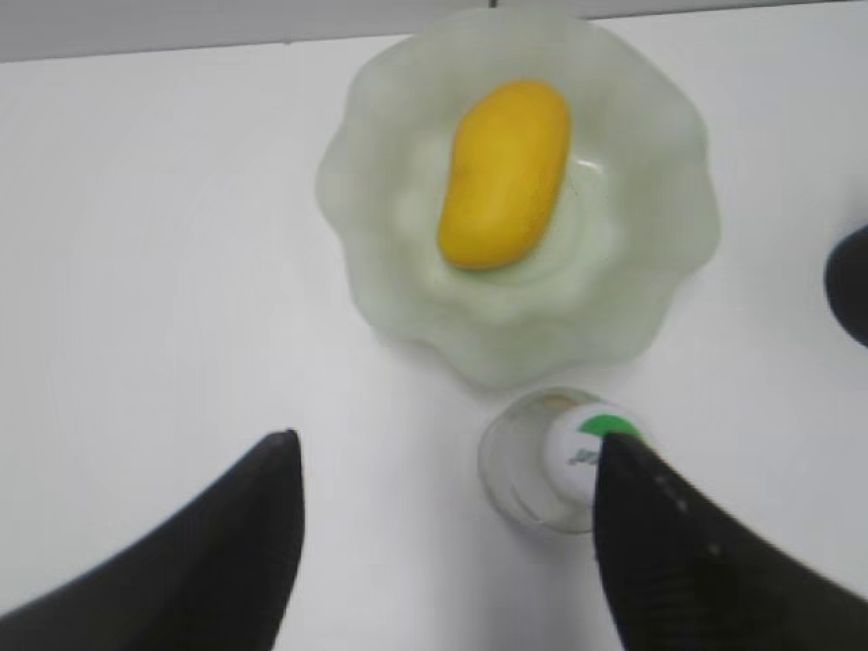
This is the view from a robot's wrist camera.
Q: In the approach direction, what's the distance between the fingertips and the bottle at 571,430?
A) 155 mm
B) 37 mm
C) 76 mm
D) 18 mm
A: C
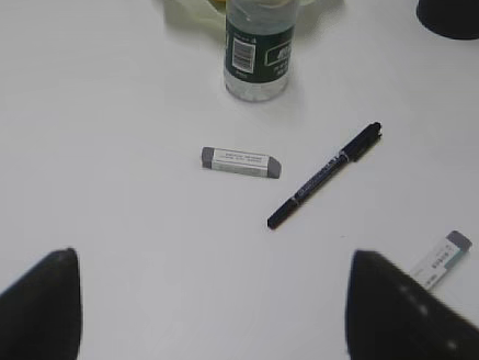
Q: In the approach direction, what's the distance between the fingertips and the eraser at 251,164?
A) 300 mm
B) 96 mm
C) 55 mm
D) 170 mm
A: A
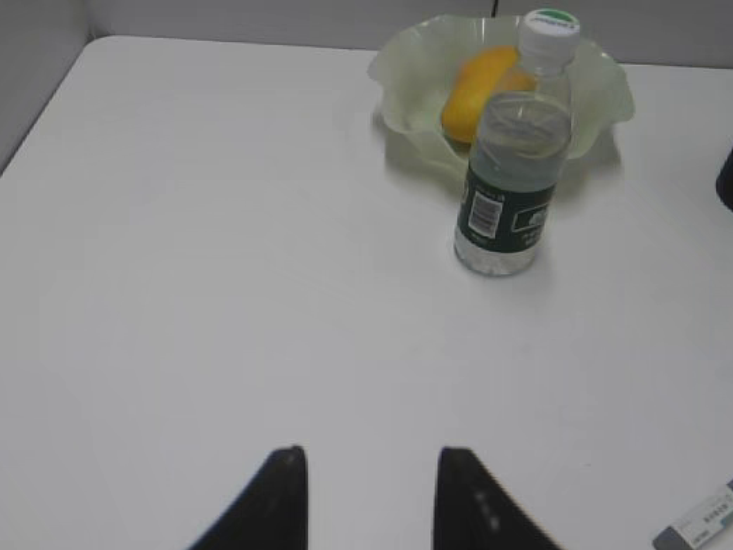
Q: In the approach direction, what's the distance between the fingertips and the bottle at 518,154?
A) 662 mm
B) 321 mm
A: B
